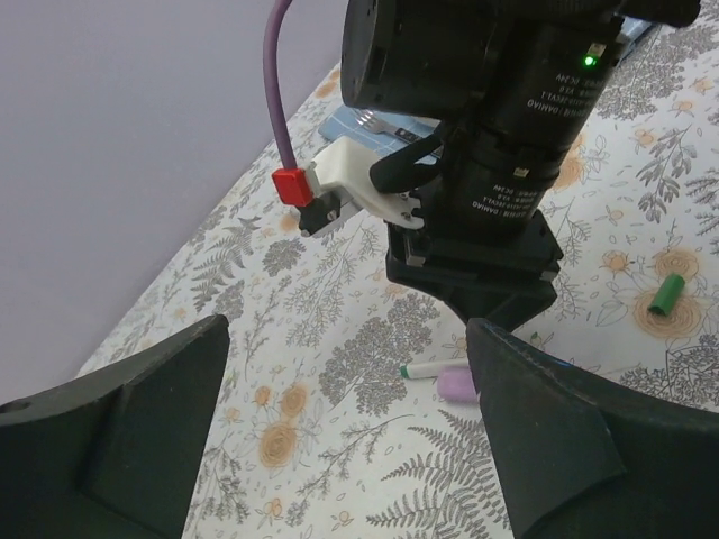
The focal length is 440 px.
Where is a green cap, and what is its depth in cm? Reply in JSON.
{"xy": [670, 291], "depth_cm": 30.6}
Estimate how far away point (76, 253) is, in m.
0.58
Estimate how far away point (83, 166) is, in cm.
55.7
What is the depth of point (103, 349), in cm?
61.1
